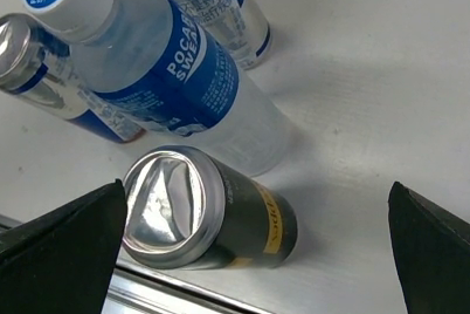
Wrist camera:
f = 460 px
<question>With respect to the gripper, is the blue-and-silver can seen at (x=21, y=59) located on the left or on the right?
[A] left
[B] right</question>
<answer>[A]</answer>
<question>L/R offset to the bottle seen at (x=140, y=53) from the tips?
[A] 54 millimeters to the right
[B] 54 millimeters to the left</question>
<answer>[B]</answer>
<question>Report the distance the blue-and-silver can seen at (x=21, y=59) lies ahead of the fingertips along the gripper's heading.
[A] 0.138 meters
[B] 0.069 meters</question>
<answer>[A]</answer>
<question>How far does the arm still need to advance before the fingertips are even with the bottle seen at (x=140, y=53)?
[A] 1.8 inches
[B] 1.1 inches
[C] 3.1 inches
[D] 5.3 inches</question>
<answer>[C]</answer>
